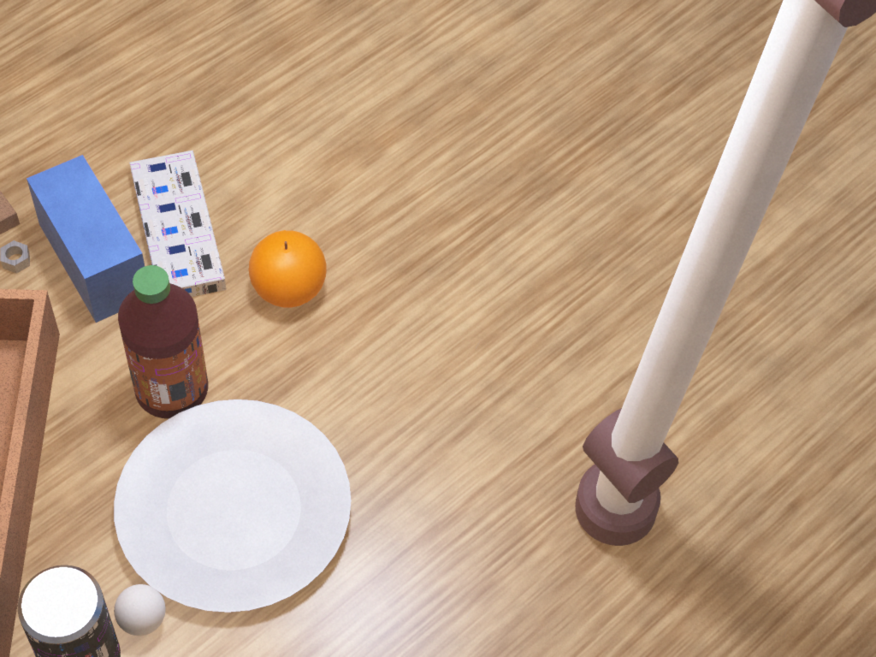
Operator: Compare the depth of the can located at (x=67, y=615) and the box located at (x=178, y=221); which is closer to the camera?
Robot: the can
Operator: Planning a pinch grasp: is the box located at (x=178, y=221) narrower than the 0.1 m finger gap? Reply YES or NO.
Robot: YES
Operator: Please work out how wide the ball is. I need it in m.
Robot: 0.04 m
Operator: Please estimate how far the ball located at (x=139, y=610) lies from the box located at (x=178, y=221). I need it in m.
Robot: 0.41 m
